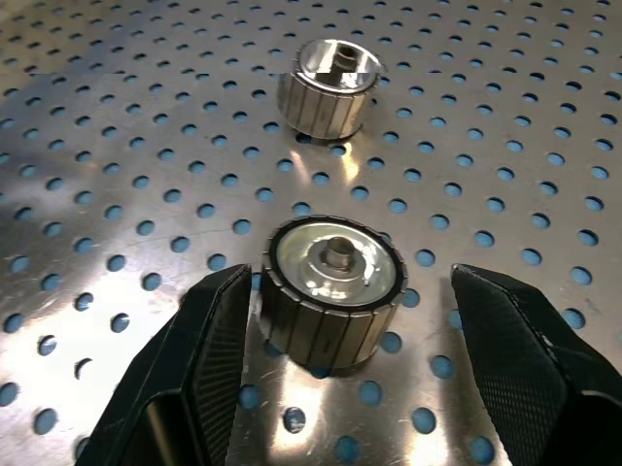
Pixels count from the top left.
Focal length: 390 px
Please tell me the depth of the spot at pixel (478, 95) as seen from the camera. Use centimetres. Number only. 16.3
What's the length of the vector from the spot at pixel (340, 108) to the spot at pixel (333, 249) in centimetres? Number only. 6.2
Let me know whether the spot at pixel (570, 77) is farther from the camera than 30cm. True or false? false
